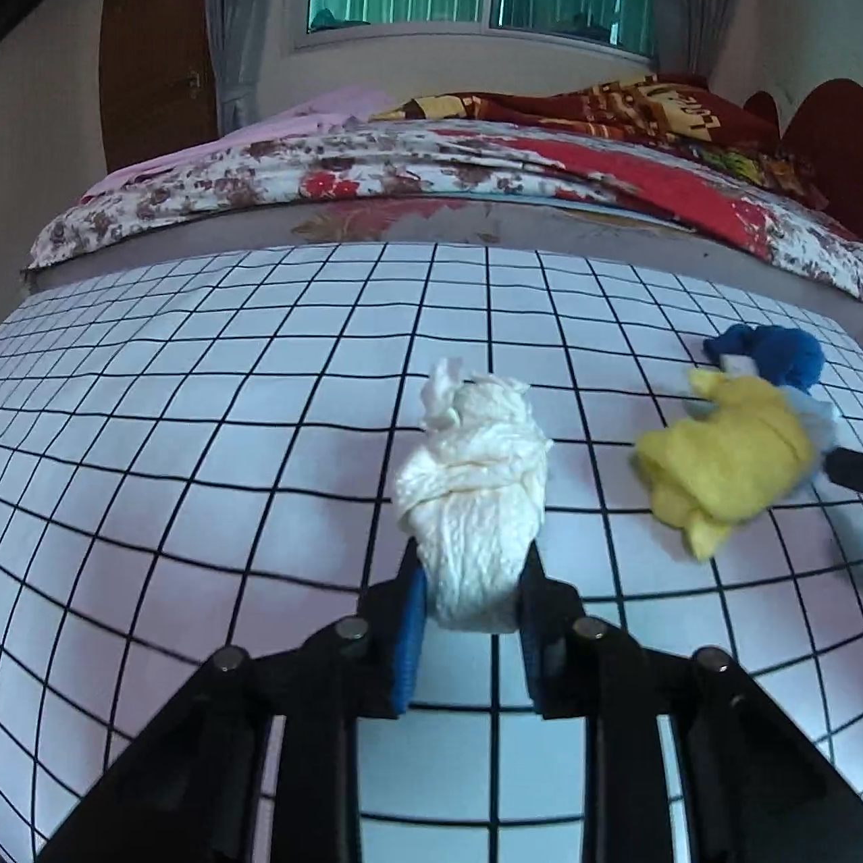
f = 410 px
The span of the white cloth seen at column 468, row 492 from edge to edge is 4.2 cm.
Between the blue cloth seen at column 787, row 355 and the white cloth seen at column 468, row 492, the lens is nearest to the white cloth.
